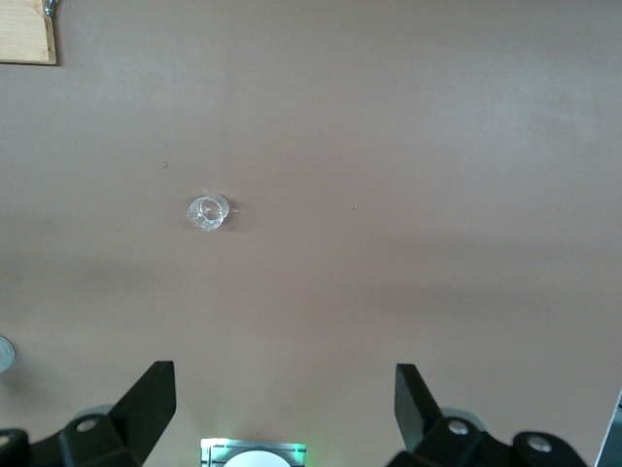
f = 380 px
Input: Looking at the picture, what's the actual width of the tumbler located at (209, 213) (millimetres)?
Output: Maybe 65 mm.
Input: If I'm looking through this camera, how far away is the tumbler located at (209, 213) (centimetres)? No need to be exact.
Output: Maybe 59 cm.
